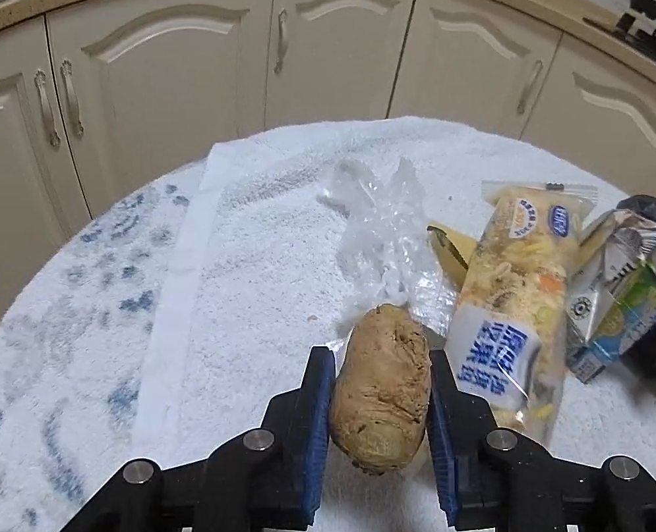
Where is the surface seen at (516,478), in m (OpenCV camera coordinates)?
(0.032, 0.038, 0.062)

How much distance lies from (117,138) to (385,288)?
67.9 cm

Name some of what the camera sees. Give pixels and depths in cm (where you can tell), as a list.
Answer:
- clear plastic wrap (384, 226)
- white towel-covered round table (242, 299): 20.4 cm
- banana peel (450, 246)
- yellow snack bag (513, 299): 14.8 cm
- milk carton (625, 299): 15.5 cm

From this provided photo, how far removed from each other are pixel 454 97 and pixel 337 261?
905 mm

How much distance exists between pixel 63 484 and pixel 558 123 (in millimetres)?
983

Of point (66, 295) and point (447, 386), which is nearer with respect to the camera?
point (447, 386)

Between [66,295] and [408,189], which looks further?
[408,189]

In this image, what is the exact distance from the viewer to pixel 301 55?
2.706ft

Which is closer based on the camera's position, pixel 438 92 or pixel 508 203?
pixel 508 203

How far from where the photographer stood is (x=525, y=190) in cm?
18.5

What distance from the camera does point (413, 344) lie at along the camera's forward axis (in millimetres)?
109

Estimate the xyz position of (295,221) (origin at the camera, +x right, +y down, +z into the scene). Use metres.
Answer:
(-0.019, -0.025, 0.243)

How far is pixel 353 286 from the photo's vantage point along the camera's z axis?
215 mm

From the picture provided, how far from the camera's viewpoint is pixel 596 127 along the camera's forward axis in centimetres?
72.1

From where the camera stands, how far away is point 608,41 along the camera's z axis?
1.980 ft

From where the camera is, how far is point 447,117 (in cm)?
101.3

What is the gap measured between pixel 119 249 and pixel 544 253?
0.706ft

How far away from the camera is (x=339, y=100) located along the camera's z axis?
988 mm
